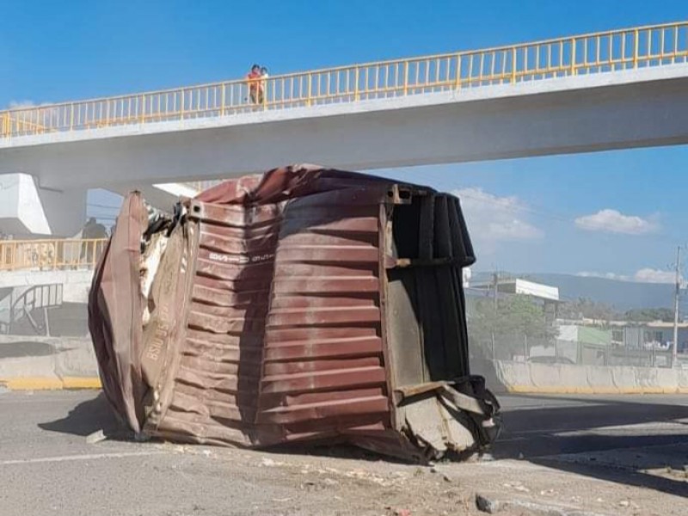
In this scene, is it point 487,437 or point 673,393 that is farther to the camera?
point 673,393

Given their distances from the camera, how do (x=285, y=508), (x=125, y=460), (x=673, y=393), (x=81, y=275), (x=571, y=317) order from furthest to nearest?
(x=571, y=317)
(x=673, y=393)
(x=81, y=275)
(x=125, y=460)
(x=285, y=508)

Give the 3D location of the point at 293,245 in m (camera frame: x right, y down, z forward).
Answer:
(-0.54, -0.13, 8.98)

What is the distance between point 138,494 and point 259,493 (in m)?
0.98

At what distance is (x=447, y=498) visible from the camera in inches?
273

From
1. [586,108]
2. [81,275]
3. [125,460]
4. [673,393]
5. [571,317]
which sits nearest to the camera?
[125,460]

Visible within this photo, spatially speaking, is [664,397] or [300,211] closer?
[300,211]

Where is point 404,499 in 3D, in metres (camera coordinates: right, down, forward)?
(0.50, 1.99, 6.90)

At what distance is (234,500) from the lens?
6656mm

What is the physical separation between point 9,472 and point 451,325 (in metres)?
4.62

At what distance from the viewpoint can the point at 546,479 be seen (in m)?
8.02

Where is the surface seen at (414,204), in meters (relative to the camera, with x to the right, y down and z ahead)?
(0.76, -0.58, 8.95)

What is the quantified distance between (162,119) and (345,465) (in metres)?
18.3

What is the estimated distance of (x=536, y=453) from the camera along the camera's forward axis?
997 cm

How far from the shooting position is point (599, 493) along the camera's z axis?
743 centimetres

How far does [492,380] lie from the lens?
23766 millimetres

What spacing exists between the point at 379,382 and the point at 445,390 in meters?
0.78

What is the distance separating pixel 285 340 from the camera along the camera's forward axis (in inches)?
341

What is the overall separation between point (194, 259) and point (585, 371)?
67.1 ft

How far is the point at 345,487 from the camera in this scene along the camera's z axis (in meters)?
7.28

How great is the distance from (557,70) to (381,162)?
486 centimetres

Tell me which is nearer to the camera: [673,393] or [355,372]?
[355,372]

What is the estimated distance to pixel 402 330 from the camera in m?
8.63
